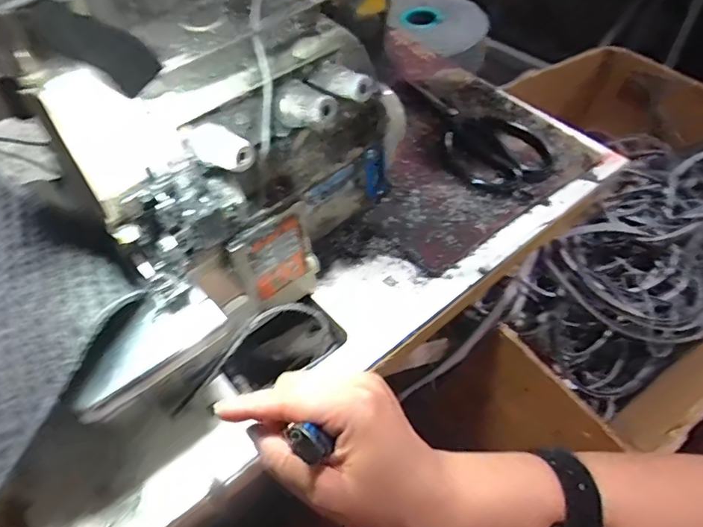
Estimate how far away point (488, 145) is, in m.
0.57
